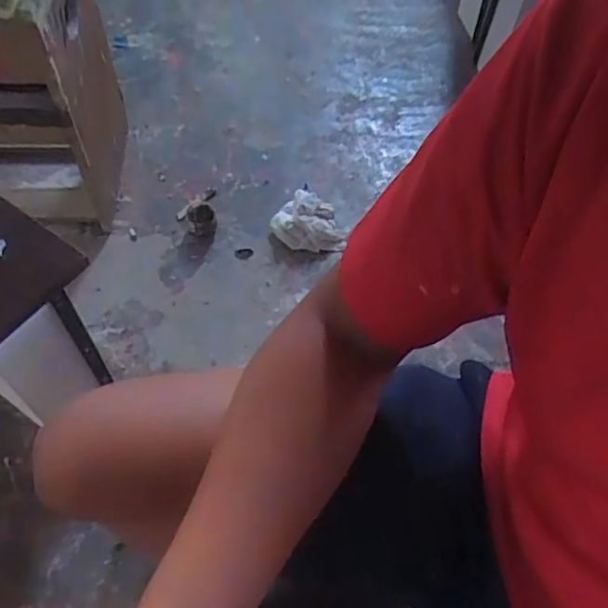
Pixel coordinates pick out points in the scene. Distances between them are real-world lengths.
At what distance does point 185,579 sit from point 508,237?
0.843ft

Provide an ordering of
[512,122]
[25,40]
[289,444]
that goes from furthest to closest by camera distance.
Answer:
[25,40], [289,444], [512,122]

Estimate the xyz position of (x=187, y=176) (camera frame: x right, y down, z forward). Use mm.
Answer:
(-241, -264, 1227)

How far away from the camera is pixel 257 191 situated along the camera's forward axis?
121.9 cm

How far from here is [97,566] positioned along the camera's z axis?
0.810 meters

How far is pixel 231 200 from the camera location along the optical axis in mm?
1192

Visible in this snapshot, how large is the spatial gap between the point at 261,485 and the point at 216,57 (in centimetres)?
133.0

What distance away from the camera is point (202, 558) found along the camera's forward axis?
0.349 meters

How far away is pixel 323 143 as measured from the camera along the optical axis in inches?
52.51

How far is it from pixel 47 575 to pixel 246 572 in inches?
23.15

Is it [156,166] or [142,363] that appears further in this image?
[156,166]

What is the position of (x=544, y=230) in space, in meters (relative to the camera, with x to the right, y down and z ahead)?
(0.108, -0.033, 0.268)

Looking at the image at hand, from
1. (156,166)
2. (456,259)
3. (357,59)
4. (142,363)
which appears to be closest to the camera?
(456,259)

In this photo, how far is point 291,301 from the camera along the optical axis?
1.067m

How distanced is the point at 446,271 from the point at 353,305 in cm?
7.0

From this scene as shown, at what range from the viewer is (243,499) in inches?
14.95

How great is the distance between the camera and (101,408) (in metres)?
0.471

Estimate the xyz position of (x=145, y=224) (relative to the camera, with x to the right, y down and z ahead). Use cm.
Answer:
(-30.6, -15.3, 114.8)

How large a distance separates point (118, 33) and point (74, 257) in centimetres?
103.6

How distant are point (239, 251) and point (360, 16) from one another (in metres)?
0.966

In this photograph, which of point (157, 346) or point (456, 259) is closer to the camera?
point (456, 259)

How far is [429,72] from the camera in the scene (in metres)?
1.543

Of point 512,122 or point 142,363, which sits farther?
point 142,363
